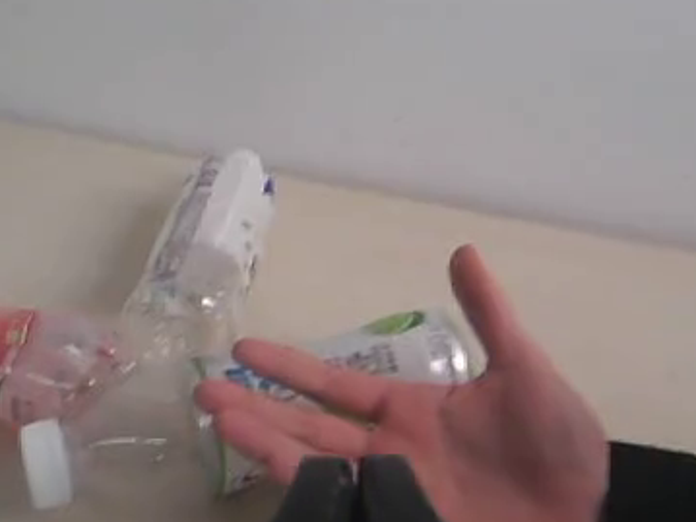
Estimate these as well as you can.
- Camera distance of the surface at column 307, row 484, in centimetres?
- 11 cm
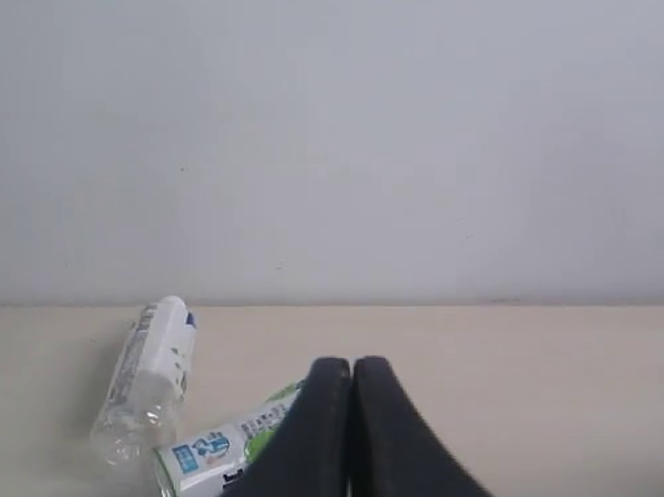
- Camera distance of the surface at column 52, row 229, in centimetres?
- 73 cm
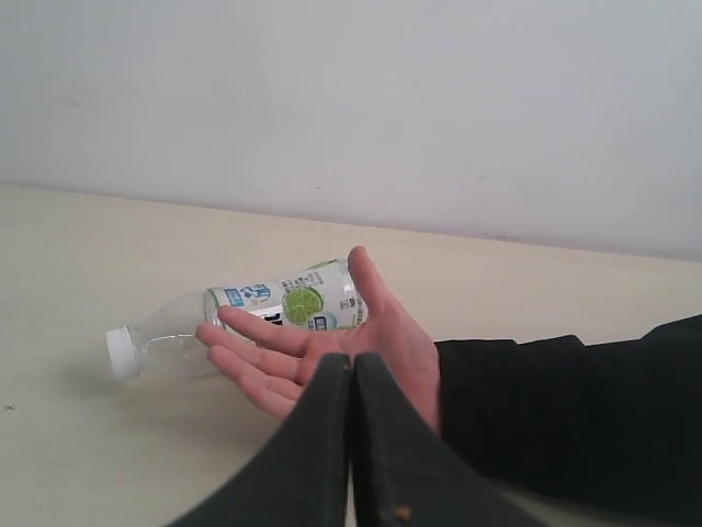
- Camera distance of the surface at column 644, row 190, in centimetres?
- 67 cm
